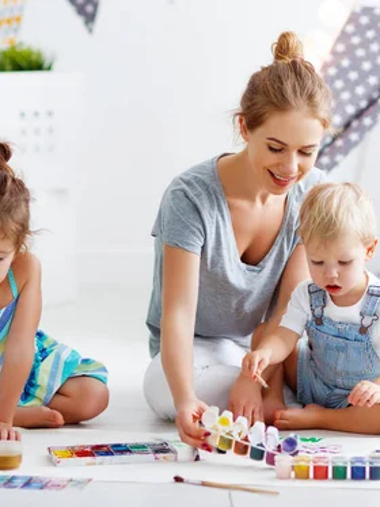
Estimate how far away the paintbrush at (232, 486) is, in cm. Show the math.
Edges: (173, 478), (278, 493)
Real span across the line of sight ≈ 15.6 cm
Span in pixels = √((278 - 173)² + (493 - 478)²) = 106 px
Focal length ≈ 1690 px
Depth = focal length · real span / span in pixels = 1690 · 15.6 / 106 = 248.7 cm
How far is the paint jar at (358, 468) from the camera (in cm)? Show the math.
Edges: (358, 456), (358, 480)
Real span across the line of sight ≈ 3.6 cm
Span in pixels = 480 - 456 = 24 px
Depth = focal length · real span / span in pixels = 1690 · 3.6 / 24 = 253.5 cm
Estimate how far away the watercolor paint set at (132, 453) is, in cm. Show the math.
Edges: (48, 455), (195, 449)
Real span across the line of sight ≈ 22.8 cm
Span in pixels = √((195 - 48)² + (455 - 449)²) = 147 px
Depth = focal length · real span / span in pixels = 1690 · 22.8 / 147 = 262.1 cm
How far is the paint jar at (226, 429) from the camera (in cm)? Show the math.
Edges: (225, 410), (224, 453)
Real span across the line of sight ≈ 6.5 cm
Span in pixels = √((225 - 224)² + (453 - 410)²) = 43 px
Depth = focal length · real span / span in pixels = 1690 · 6.5 / 43 = 255.5 cm
